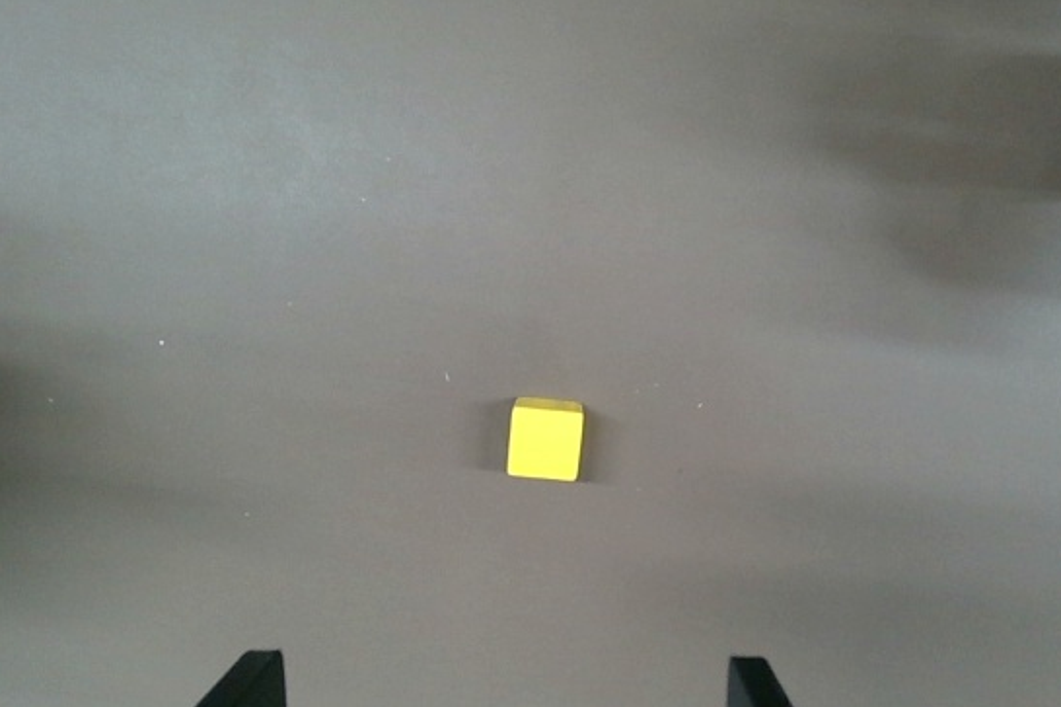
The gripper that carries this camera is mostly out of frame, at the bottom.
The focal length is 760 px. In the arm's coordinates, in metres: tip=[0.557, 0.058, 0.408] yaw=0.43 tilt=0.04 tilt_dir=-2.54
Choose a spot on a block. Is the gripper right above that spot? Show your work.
Block: at (548, 427)
Going straight down, the gripper lands at: (565, 422)
Offset right in the image: about -0.012 m
Offset up in the image: about -0.004 m
Image right, in the arm's axes = (cos(yaw), sin(yaw)) = (cos(0.43), sin(0.43)) = (0.909, 0.417)
Image up, in the arm's axes = (-sin(yaw), cos(yaw)) = (-0.417, 0.909)
Move = offset right * image right + offset up * image up = -0.012 * (0.909, 0.417) + (-0.004) * (-0.417, 0.909) = (-0.009, -0.009) m
New position = tip + move = (0.557, 0.058) + (-0.009, -0.009) = (0.548, 0.049) m
Length of the move = sqrt((-0.009)^2 + (-0.009)^2) = 0.013 m
Lined up (within 0.02 m)? 0.013 < 0.02, so yes
